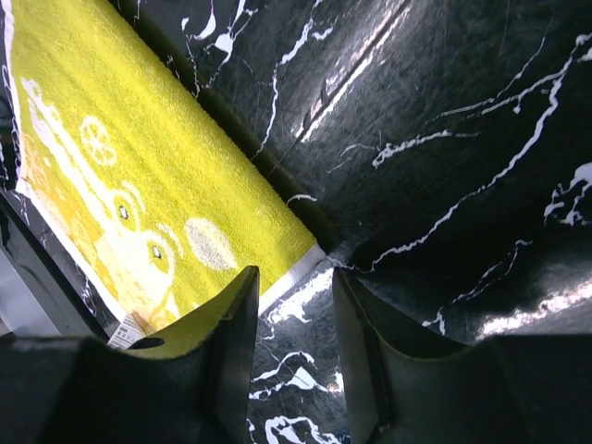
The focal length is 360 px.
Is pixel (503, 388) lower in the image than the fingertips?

Yes.

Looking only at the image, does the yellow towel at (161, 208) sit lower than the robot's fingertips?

No.

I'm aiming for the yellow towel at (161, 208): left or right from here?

Left, judging by the image.

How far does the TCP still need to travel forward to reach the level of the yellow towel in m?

Still 0.059 m.

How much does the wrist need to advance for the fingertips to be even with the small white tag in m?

0.049 m or so.

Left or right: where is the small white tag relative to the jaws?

Left, judging by the image.

